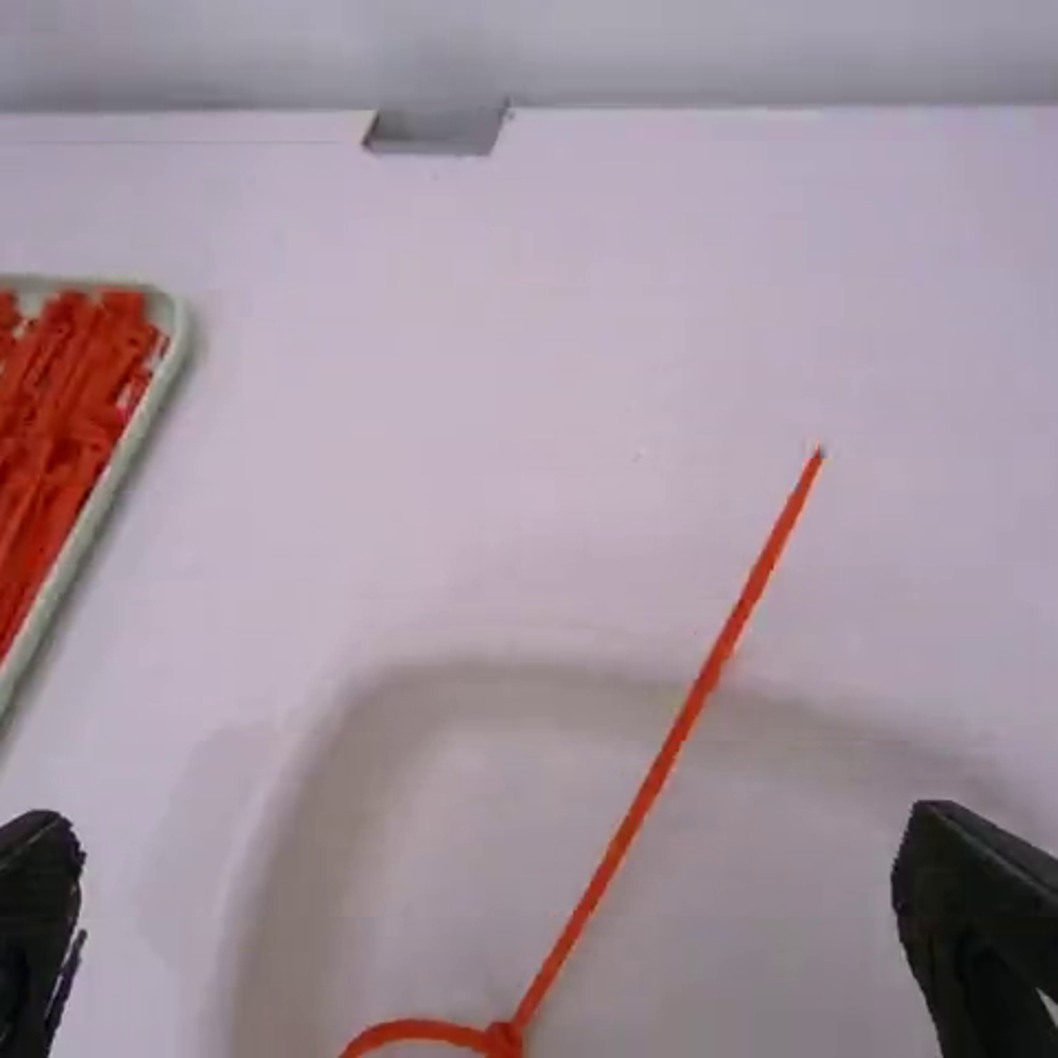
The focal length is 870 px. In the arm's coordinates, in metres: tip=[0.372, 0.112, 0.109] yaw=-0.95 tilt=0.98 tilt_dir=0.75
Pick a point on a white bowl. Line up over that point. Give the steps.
White bowl: pixel (311, 882)
Where the gripper would land: (612, 952)
Offset right in the image ≈ -0.075 m
Offset up in the image ≈ 0.017 m
Image right, in the arm's axes = (cos(yaw), sin(yaw)) = (cos(-0.95), sin(-0.95)) = (0.582, -0.813)
Image up, in the arm's axes = (-sin(yaw), cos(yaw)) = (0.813, 0.582)
Move = offset right × image right + offset up × image up = -0.075 × (0.582, -0.813) + 0.017 × (0.813, 0.582) = (-0.030, 0.071) m
Goal = tip + move = (0.372, 0.112) + (-0.030, 0.071) = (0.342, 0.183) m
Length of the move = √((-0.030)² + 0.071²) = 0.077 m
Lined up to begin with (within 0.02 m)? 0.077 ≥ 0.02, so no
